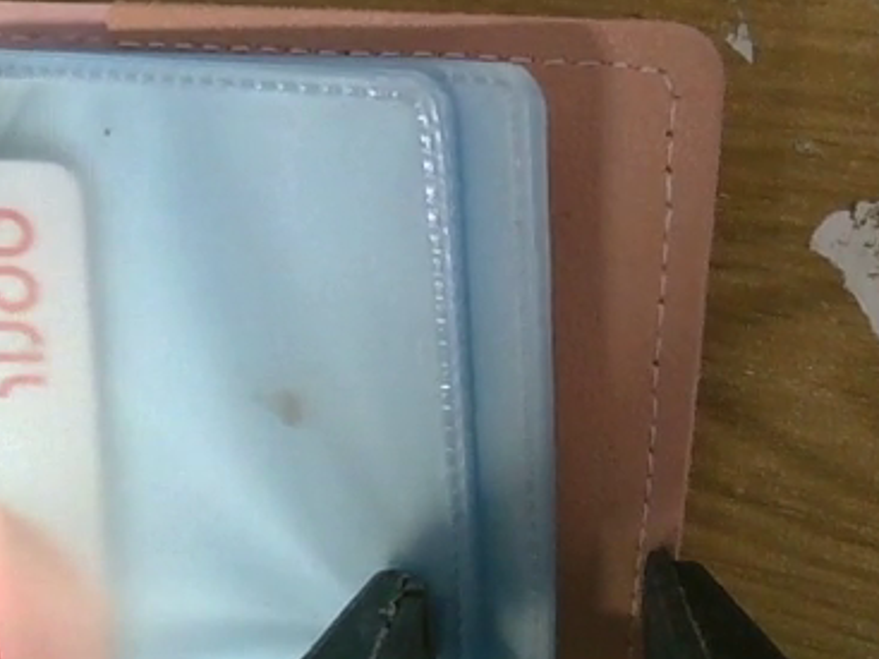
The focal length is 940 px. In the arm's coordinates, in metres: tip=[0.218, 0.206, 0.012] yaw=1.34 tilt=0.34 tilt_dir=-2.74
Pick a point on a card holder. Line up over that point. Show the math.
Card holder: pixel (616, 197)
Where the gripper would land: (540, 618)
Offset right in the image ≈ 0.007 m
Offset up in the image ≈ 0.043 m
Image right, in the arm's axes = (cos(yaw), sin(yaw)) = (cos(1.34), sin(1.34)) = (0.229, 0.973)
Image up, in the arm's axes = (-sin(yaw), cos(yaw)) = (-0.973, 0.229)
Move = offset right × image right + offset up × image up = 0.007 × (0.229, 0.973) + 0.043 × (-0.973, 0.229) = (-0.040, 0.017) m
Target = tip + move = (0.218, 0.206) + (-0.040, 0.017) = (0.178, 0.223) m
Length of the move = √((-0.040)² + 0.017²) = 0.043 m
Lined up already (within 0.02 m)? 0.043 ≥ 0.02, so no
